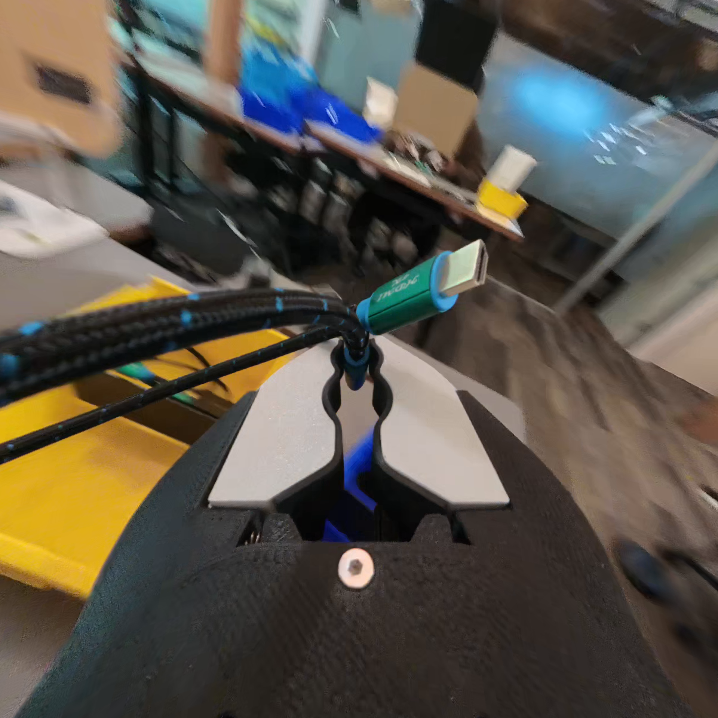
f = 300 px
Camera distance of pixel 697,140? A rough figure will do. around 258 centimeters
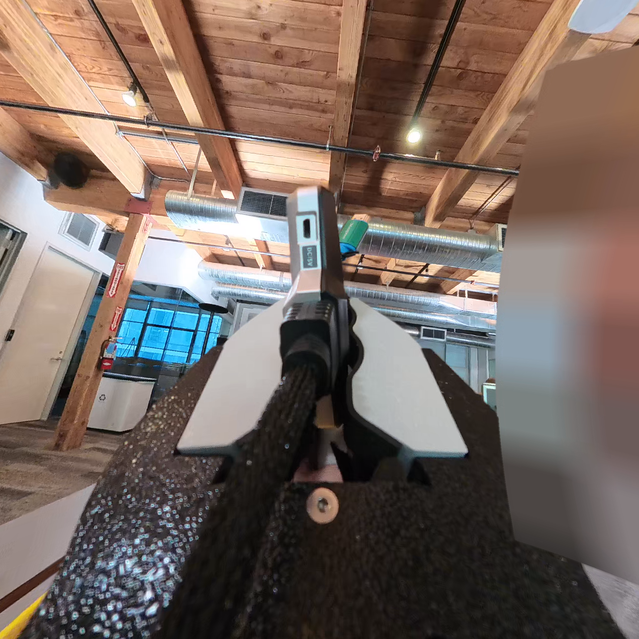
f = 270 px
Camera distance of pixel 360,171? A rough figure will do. around 305 centimeters
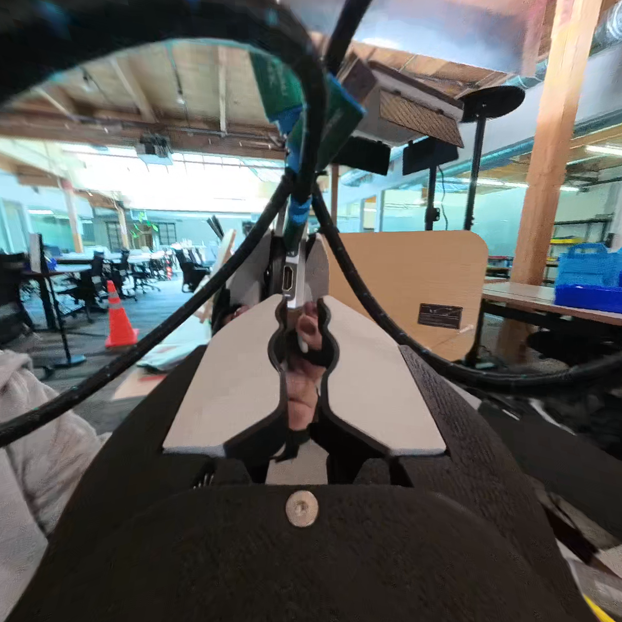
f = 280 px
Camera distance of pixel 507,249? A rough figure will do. around 415 centimeters
